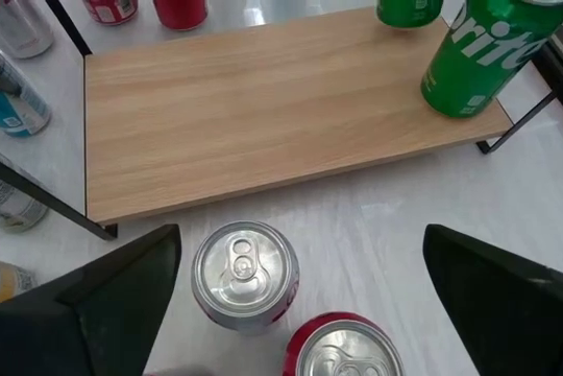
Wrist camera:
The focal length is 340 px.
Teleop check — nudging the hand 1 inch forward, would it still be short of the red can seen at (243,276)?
Yep
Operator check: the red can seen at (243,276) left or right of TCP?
Left
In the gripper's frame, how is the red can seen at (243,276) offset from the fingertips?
2.5 cm to the left, then 5.6 cm down, then 6.1 cm forward
